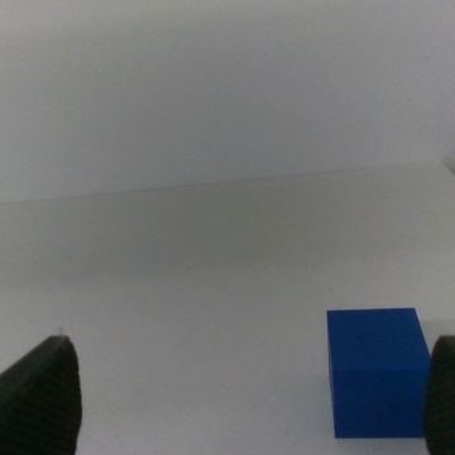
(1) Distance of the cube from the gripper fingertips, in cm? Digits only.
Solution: 18.8
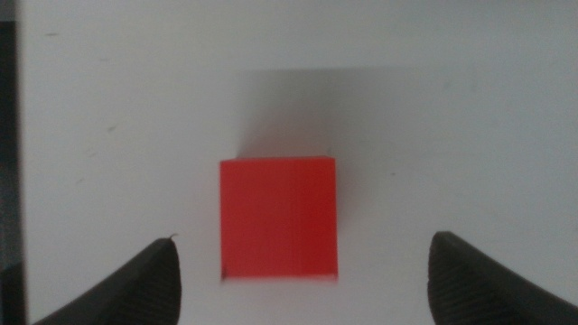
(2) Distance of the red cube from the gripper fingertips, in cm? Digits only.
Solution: 6.1
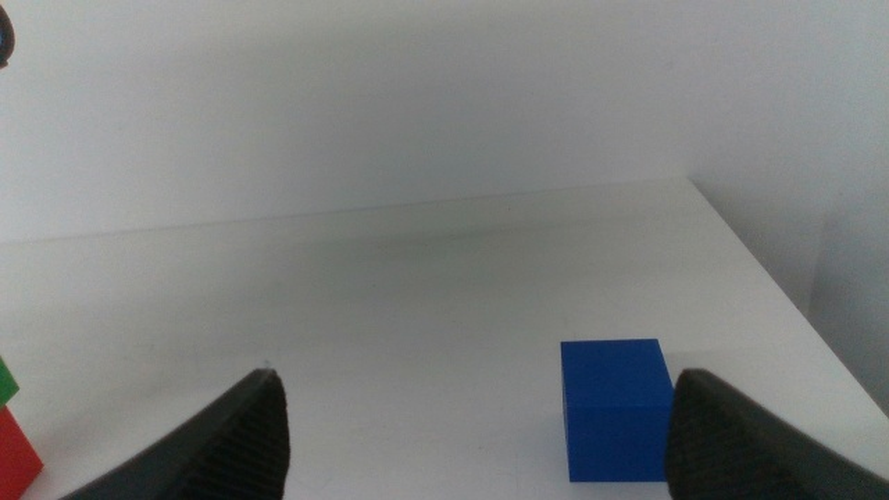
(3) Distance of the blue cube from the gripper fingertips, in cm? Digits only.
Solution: 18.8
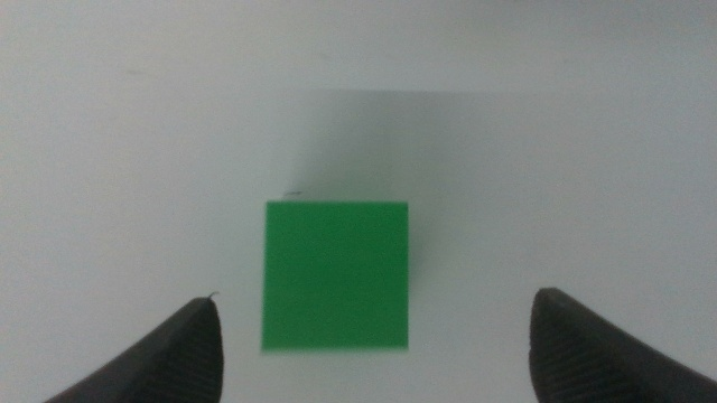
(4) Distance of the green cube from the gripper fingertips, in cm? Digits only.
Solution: 5.4
